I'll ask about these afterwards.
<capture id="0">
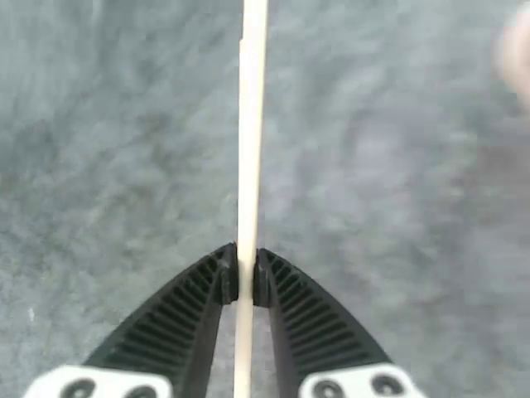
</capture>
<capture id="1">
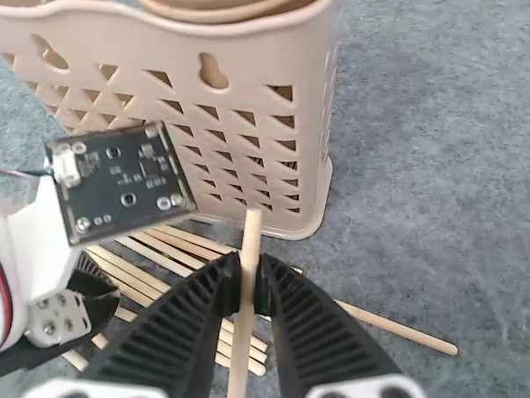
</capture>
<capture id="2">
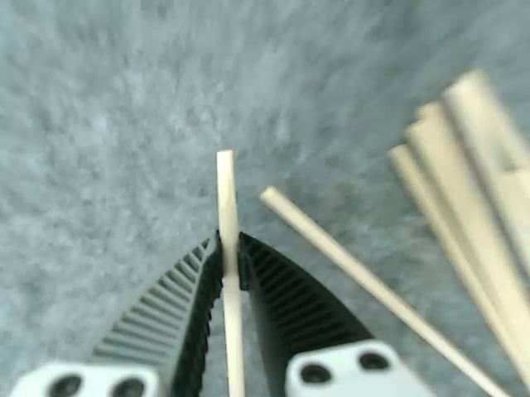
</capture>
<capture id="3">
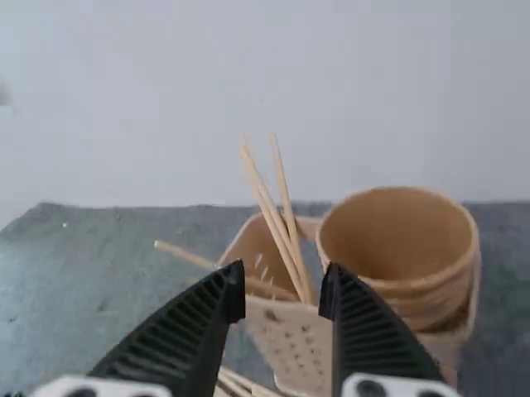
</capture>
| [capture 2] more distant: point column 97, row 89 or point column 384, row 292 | Point column 384, row 292. |
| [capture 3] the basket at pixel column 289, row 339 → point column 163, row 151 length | 37 cm. |
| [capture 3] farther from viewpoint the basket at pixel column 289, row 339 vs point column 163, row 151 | Point column 163, row 151. |
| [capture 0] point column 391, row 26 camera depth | 15 cm. |
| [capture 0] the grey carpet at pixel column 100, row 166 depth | 15 cm. |
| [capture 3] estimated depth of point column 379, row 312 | 10 cm. |
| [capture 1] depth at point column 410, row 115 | 29 cm. |
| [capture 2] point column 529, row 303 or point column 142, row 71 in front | Point column 142, row 71. |
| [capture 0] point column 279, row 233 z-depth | 16 cm. |
